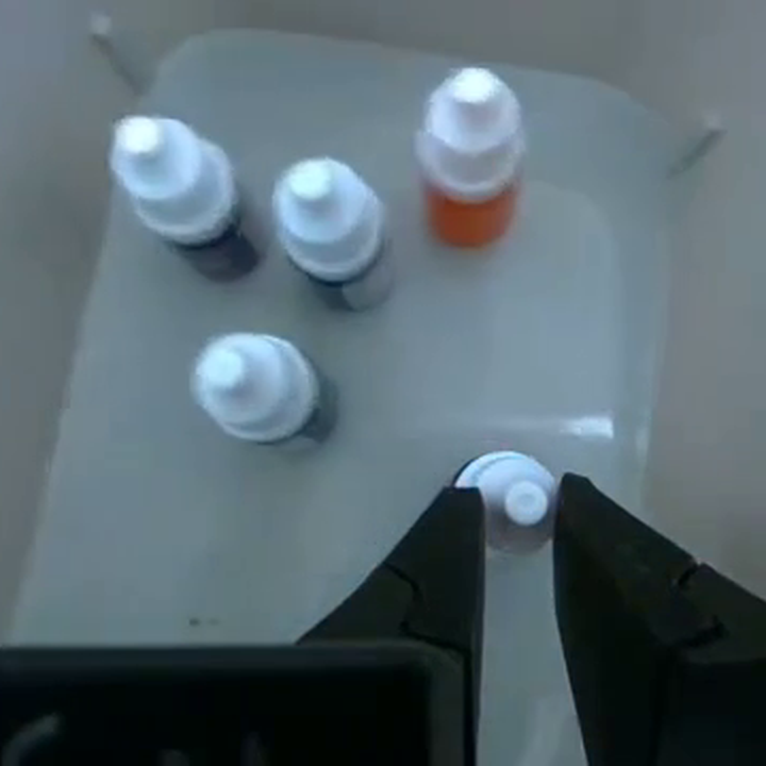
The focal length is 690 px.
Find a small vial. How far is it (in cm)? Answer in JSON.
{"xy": [173, 169], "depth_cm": 10.7}
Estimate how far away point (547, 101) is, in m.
0.152
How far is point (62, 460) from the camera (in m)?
0.132
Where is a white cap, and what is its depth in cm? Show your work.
Position in the image: (471, 139)
Edge pixels: (471, 69), (471, 198)
Apparent size = 198 - 69 = 129 px
Physical size ~ 2.1 cm
Distance = focal length * physical size / apparent size = 690 * 2.1 / 129 = 11.2 cm
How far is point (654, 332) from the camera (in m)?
0.144
